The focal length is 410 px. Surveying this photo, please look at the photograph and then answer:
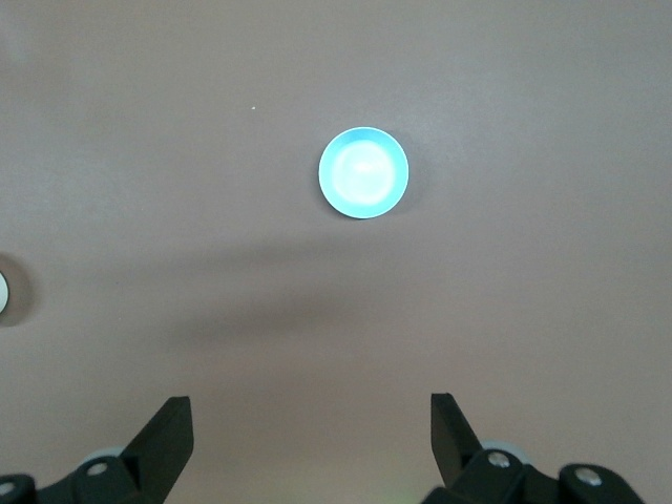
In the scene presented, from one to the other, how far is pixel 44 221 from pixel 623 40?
2.858ft

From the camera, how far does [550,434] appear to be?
64.6 centimetres

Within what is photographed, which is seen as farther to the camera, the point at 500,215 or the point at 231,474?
the point at 231,474

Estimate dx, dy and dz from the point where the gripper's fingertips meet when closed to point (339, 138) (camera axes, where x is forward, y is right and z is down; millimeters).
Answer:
(396, 12, -219)

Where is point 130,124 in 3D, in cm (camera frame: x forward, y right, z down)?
(58.8, -30.3, -18.9)

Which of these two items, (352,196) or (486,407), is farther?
(486,407)

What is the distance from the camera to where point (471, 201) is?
58.8cm

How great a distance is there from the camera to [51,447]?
2.255 ft

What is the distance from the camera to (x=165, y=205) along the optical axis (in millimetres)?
607

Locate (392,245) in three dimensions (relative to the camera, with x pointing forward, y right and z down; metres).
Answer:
(0.605, 0.080, -0.013)

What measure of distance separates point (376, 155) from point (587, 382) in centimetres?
48.0

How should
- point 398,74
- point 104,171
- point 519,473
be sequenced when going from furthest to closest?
point 104,171 > point 398,74 > point 519,473

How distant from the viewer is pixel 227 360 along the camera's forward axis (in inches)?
25.46

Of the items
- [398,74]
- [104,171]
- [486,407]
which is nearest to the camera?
[398,74]

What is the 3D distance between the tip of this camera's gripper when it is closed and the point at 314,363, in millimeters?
492

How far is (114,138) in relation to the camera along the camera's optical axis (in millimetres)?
592

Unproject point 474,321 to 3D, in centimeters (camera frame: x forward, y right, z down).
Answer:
(61.9, 20.7, 10.4)

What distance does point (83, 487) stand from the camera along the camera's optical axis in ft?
0.317

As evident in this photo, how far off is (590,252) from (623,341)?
15.2 cm

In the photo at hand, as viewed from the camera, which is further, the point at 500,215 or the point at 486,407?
the point at 486,407

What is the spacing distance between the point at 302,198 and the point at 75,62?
37.9cm

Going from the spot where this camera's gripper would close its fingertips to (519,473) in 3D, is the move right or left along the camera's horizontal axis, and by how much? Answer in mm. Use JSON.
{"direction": "right", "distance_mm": 55}

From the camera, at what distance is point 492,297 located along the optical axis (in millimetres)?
611

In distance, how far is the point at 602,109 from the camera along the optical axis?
21.97 inches

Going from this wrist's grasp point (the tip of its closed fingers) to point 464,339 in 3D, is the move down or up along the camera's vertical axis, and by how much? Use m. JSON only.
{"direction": "down", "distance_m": 0.073}

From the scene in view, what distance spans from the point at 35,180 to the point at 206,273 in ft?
0.960

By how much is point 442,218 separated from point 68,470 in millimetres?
756
